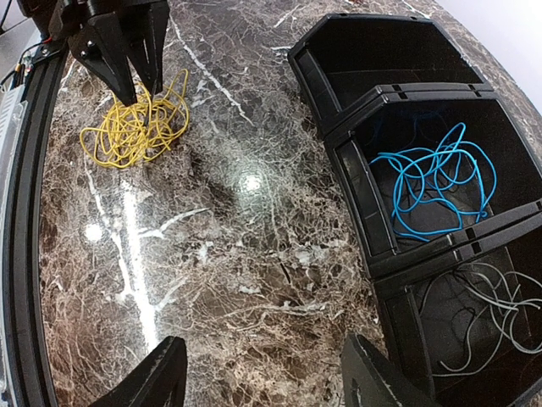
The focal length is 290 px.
How much is the distance from the black tray near column 360, row 203 to the spot at pixel column 19, row 147? Measure in cm.
It's about 40.1 centimetres.

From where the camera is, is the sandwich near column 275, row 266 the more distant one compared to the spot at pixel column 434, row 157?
The camera can't see the sandwich from here.

